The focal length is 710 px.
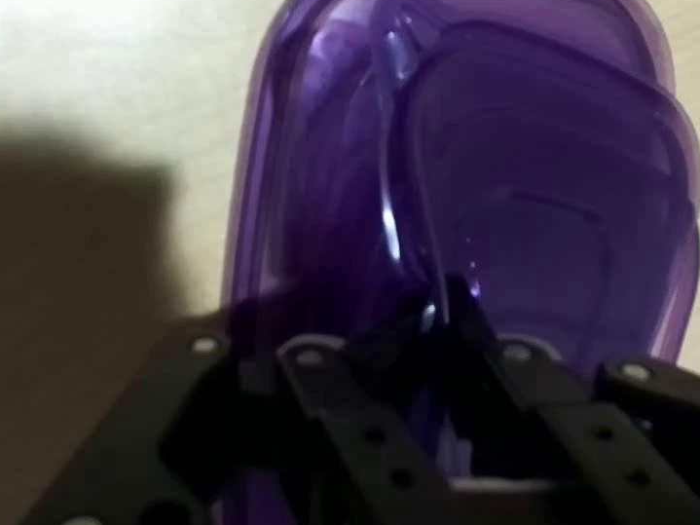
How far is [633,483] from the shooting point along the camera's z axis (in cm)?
9.1

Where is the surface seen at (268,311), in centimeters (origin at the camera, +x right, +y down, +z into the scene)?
(-2.2, 1.3, 19.0)

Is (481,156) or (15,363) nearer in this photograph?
(15,363)

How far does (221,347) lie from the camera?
4.79 inches

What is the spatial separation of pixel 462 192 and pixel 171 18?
0.302ft

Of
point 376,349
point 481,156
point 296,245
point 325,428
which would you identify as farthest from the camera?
point 481,156

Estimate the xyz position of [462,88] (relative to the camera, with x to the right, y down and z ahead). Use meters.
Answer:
(0.031, -0.049, 0.204)

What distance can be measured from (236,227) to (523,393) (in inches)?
3.90

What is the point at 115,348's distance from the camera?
184mm

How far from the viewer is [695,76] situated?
0.896ft

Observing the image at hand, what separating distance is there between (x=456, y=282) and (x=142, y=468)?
0.089 m

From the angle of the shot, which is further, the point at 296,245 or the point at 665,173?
the point at 665,173

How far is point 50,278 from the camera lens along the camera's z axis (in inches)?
6.72

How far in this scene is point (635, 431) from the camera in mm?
102

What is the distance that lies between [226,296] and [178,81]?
0.059 meters

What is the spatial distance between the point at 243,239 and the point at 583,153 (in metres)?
0.111

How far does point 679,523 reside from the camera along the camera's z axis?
0.082 m

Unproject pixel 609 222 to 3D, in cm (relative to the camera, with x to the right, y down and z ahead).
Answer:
(8.3, -1.3, 23.7)

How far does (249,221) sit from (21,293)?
0.197 feet

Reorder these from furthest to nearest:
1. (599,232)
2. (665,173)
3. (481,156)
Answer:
(665,173), (599,232), (481,156)

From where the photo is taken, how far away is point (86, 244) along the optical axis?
173 millimetres

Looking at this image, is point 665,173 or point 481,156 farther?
point 665,173

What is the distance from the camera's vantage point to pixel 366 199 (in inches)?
7.22
